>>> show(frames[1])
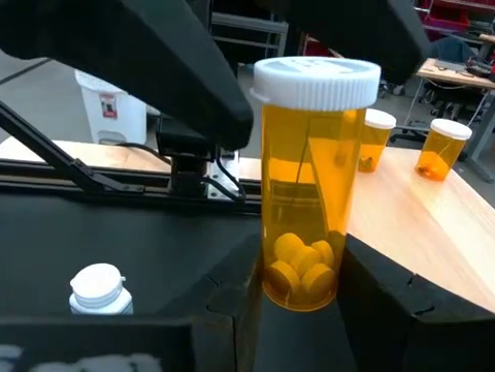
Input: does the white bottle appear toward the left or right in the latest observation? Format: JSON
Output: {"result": "left"}
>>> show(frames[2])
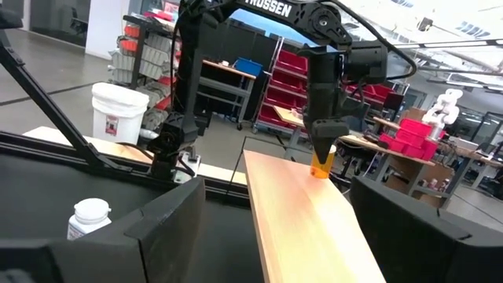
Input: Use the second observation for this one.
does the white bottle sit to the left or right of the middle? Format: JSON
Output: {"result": "left"}
